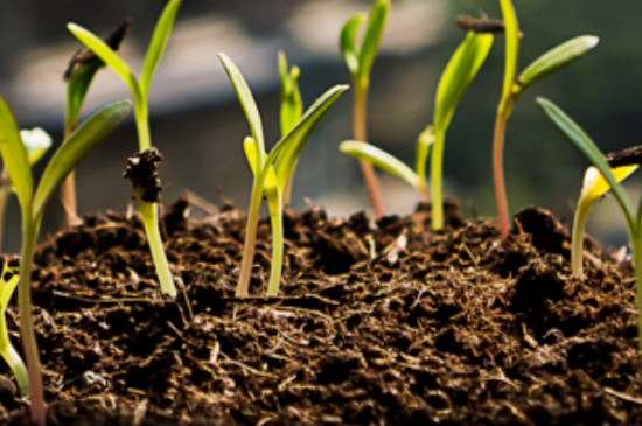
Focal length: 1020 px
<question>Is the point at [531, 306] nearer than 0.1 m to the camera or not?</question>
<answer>No.</answer>
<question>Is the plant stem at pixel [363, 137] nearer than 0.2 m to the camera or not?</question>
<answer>No.</answer>
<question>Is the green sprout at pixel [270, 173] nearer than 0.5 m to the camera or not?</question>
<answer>Yes.</answer>
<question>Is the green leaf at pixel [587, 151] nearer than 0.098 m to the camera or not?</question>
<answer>No.</answer>
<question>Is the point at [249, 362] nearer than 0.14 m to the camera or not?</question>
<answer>No.</answer>
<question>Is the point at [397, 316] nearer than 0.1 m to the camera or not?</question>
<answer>No.</answer>
